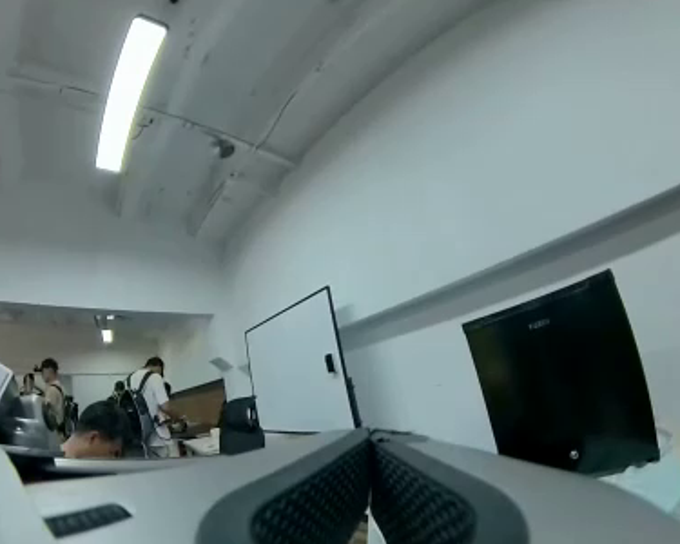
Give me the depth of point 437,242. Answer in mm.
Around 1323 millimeters.

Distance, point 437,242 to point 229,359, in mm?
My estimate is 2648 millimeters.

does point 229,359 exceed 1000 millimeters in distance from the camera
Yes

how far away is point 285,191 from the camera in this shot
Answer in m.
2.497 meters from the camera.

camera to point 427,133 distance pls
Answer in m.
Around 1.447 meters.

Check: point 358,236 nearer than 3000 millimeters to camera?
Yes

